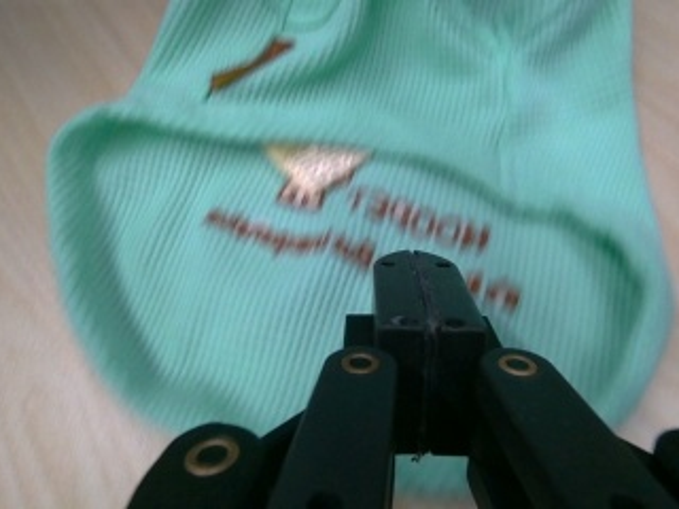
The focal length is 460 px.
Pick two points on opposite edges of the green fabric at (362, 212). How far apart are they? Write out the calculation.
Physical size ≈ 18.9 cm
Endpoints: (52, 220), (650, 206)
Size in the image = √((650 − 52)² + (220 − 206)²) = 598 px
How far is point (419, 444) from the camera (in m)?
0.074
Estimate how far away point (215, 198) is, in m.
0.151
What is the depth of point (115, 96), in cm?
17.2
